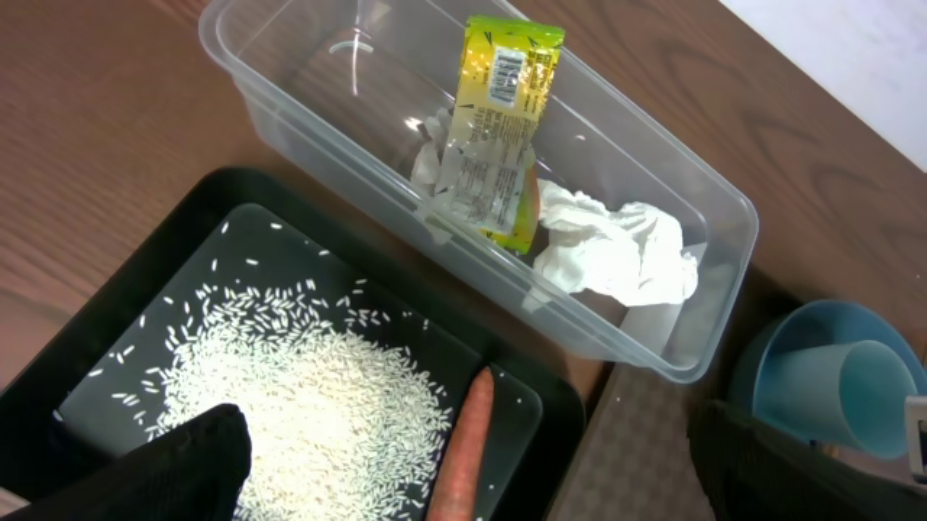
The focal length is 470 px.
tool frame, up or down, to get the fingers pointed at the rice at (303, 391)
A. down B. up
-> A. down
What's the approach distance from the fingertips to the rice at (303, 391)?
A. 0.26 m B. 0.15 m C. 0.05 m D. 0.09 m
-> B. 0.15 m
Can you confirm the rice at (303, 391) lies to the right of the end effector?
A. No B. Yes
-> A. No
